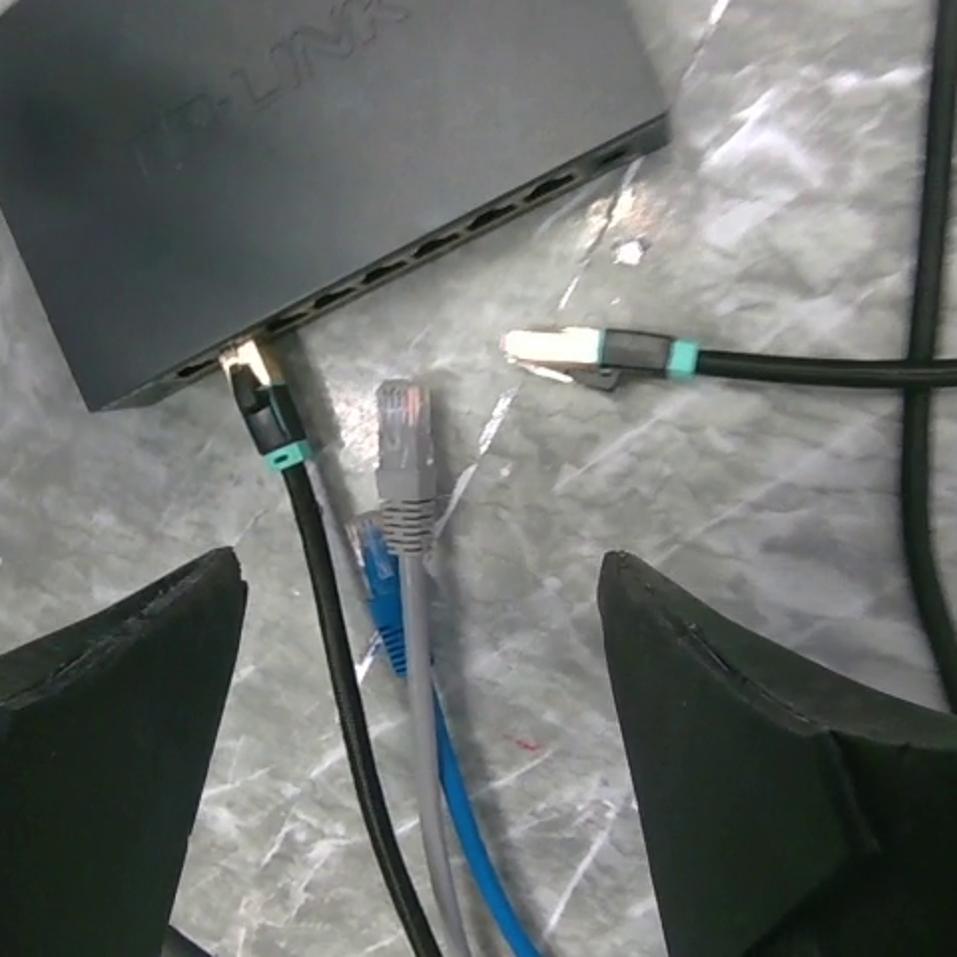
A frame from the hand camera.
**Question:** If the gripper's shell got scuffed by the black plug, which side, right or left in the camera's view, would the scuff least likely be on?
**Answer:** Right.

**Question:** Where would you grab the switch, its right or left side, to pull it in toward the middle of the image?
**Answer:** Right.

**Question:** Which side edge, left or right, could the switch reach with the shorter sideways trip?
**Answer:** Left.

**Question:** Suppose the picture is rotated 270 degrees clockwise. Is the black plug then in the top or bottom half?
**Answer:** Bottom.

